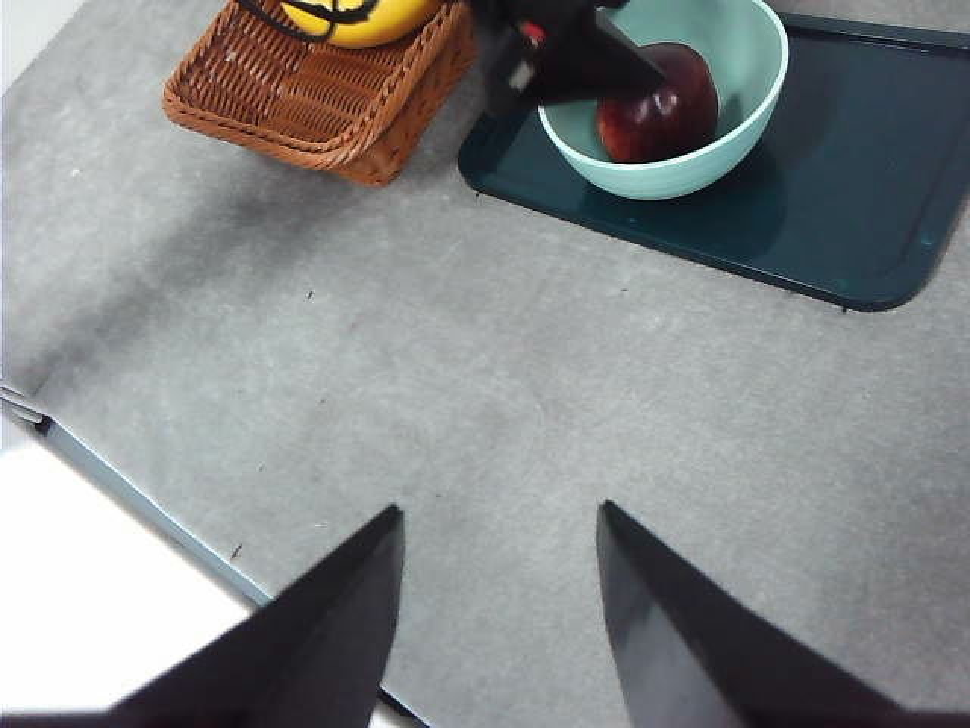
Operator: How far must the end effector travel sideways and vertically to aim directly at the bowl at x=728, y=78, in centimeters?
Robot: 12.1 cm right, 8.1 cm up
Operator: does the plum fall within 20 cm of gripper tips
Write 1 for yes and 0 for no.
Robot: 0
Operator: how far ahead along the gripper direction is the bowl
Give it in centimeters.
Robot: 28.6 cm
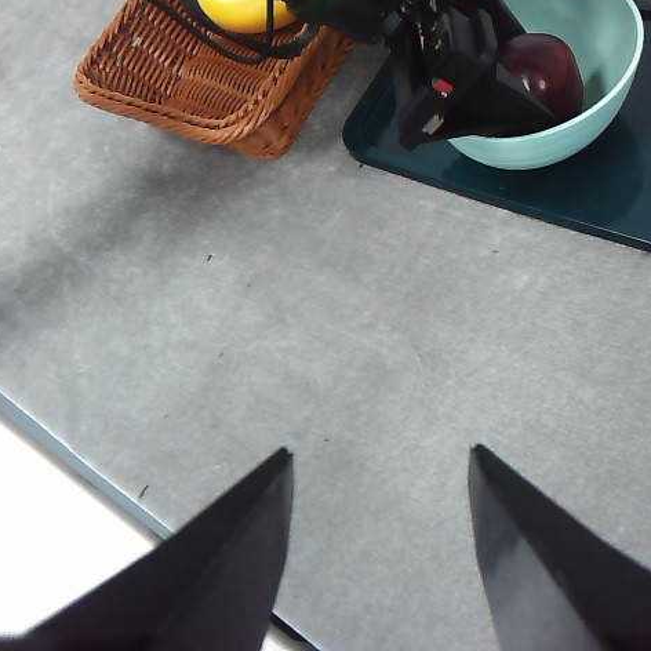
Operator: How far must the end effector travel sideways and vertically to aim directly at the bowl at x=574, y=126, in centimeters?
Robot: 9.6 cm right, 4.9 cm up
Operator: does the plum fall within 48 cm of gripper tips
Write 1 for yes and 0 for no.
Robot: 1
Operator: how far ahead along the gripper direction is the bowl
Give it in centimeters.
Robot: 21.6 cm
